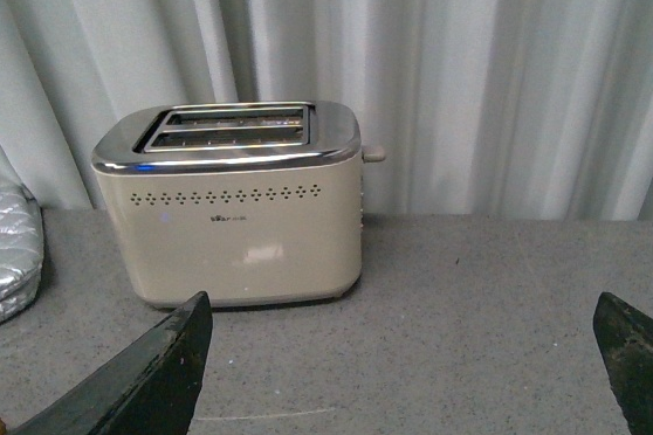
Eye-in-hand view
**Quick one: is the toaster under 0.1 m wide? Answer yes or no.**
no

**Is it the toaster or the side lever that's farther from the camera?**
the side lever

